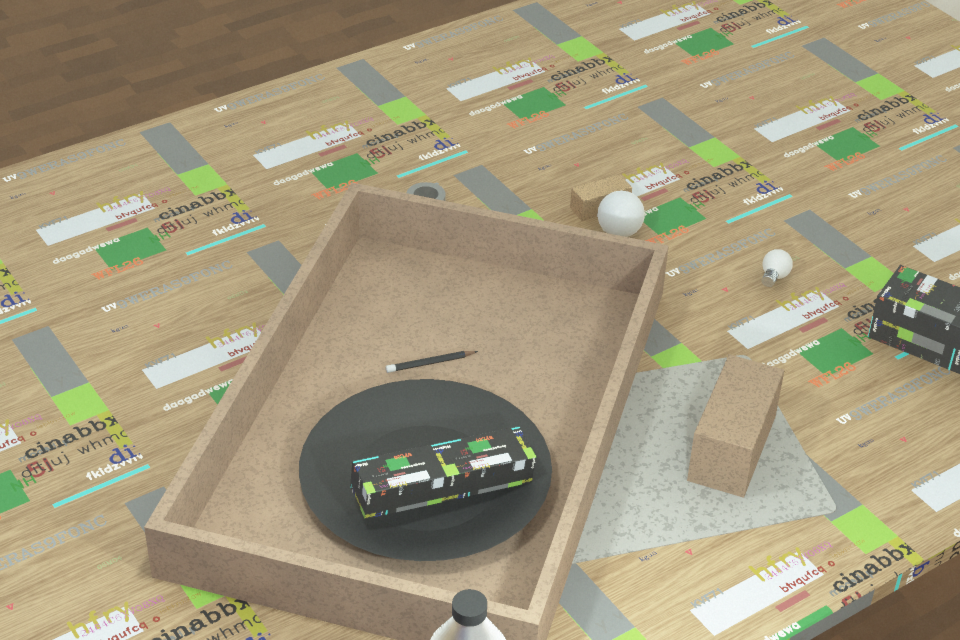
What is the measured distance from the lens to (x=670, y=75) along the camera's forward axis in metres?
2.449

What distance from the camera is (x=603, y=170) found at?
226.9 centimetres

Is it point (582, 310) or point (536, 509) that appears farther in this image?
point (582, 310)

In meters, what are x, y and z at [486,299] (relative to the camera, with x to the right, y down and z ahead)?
(0.008, -0.025, 2.057)

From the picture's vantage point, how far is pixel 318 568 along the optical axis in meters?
1.636

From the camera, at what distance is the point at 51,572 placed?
5.647 ft

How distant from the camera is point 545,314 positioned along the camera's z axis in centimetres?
203.9

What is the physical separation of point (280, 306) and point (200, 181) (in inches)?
14.59

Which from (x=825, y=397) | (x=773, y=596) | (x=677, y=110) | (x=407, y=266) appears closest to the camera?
(x=773, y=596)

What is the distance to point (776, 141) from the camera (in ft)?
7.646

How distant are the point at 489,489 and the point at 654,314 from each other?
36.6cm

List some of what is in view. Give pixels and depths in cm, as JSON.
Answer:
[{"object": "box", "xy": [442, 472], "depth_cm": 175.0}, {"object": "pencil", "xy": [428, 361], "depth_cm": 196.1}]

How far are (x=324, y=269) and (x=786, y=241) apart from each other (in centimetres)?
59.1

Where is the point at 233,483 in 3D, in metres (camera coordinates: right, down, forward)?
(-0.263, 0.174, 1.817)

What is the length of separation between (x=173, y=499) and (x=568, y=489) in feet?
1.373

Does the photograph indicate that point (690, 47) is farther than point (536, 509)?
Yes

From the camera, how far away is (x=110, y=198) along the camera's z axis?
7.201 ft

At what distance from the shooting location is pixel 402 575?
5.663ft
